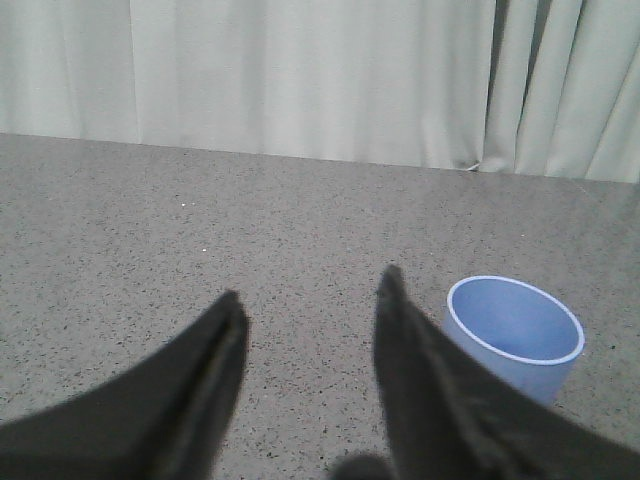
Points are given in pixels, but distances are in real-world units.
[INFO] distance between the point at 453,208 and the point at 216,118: 36.5 cm
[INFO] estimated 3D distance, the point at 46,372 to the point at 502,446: 37.4 cm
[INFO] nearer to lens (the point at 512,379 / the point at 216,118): the point at 512,379
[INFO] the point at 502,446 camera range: 6.6 cm
